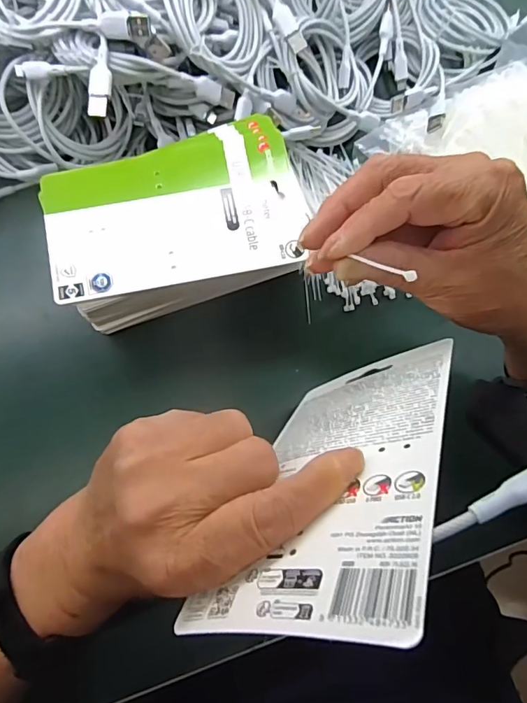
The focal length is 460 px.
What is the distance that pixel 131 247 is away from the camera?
32.8 centimetres

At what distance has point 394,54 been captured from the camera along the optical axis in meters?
0.42

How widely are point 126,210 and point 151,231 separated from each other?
2.5 cm

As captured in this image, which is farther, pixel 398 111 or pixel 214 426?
pixel 398 111

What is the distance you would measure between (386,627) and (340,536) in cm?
4.0

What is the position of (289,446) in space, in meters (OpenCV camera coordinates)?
(0.013, 0.051, 0.245)

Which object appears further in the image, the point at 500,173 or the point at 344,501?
the point at 500,173

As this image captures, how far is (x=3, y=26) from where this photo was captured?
321mm

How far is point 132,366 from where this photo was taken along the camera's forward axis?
392 mm

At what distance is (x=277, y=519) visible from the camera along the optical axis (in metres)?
0.17

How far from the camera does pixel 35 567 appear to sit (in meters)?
0.23

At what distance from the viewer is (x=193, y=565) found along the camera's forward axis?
0.552 ft

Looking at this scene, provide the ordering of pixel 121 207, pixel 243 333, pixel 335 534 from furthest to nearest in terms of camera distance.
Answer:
pixel 243 333
pixel 121 207
pixel 335 534

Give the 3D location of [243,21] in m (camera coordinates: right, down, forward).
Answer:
(-0.016, -0.252, 0.368)

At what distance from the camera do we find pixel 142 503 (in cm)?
17.8

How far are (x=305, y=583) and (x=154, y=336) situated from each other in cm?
27.5

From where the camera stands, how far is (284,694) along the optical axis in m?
0.49

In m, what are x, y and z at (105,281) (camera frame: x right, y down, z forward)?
(-0.110, -0.048, 0.321)

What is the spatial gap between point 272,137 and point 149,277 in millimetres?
141

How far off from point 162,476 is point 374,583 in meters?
0.09

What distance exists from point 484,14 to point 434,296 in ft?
1.22

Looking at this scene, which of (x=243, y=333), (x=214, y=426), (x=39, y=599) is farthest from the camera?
(x=243, y=333)
